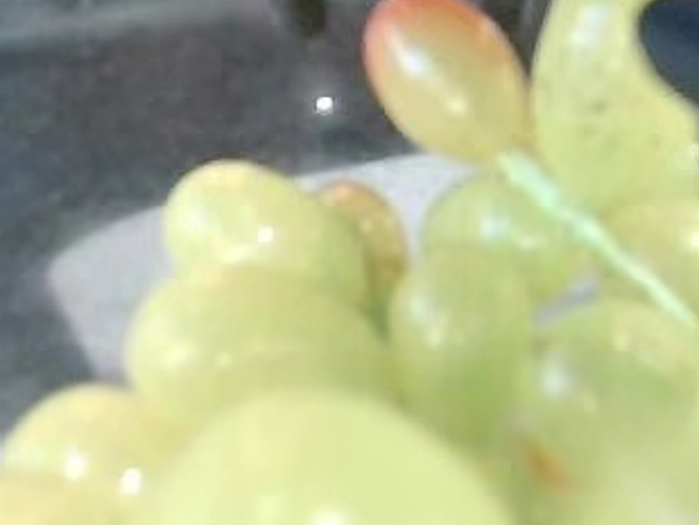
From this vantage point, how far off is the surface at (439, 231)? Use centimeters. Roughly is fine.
12 cm
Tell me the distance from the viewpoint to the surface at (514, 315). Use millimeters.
89 mm
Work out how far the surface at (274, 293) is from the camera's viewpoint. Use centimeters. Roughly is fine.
10 cm
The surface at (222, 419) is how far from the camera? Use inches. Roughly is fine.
3 in
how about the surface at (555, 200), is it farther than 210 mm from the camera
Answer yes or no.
no
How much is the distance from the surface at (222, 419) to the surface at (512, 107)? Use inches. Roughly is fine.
3 in
